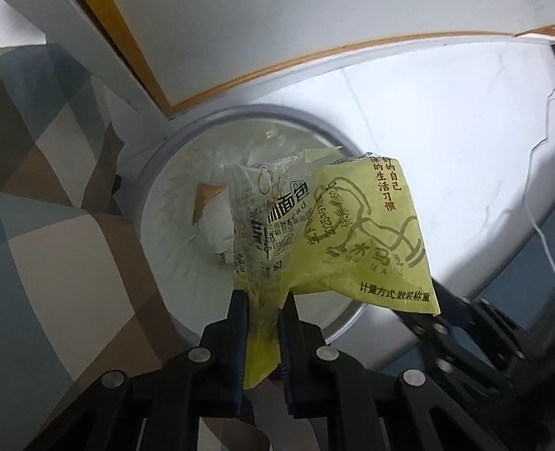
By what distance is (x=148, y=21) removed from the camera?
0.327 feet

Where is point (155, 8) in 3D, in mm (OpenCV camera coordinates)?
(-54, -101, 92)

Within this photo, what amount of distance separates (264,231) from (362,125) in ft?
1.299

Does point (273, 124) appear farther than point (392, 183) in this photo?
Yes

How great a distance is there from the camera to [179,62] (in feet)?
0.561

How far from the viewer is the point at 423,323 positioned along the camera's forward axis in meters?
0.128

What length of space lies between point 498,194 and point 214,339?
0.750 meters

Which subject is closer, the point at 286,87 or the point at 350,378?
the point at 350,378

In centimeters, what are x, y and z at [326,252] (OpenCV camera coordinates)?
(1.9, 1.0, 10.7)

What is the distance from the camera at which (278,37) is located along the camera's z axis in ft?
0.665

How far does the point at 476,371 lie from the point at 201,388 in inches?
4.75

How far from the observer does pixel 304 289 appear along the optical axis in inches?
4.27

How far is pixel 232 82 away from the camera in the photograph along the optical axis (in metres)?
0.273

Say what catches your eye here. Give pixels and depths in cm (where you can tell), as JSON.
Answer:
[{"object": "round white trash bin", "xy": [168, 175]}, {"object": "clear printed wrapper", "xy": [260, 212]}, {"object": "yellow-green snack wrapper", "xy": [370, 235], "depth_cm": 10.5}]

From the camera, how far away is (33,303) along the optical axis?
0.281ft

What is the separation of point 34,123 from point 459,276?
2.440ft

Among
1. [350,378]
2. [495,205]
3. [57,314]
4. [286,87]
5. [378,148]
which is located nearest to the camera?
[350,378]

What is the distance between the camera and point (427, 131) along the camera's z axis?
46.8 cm
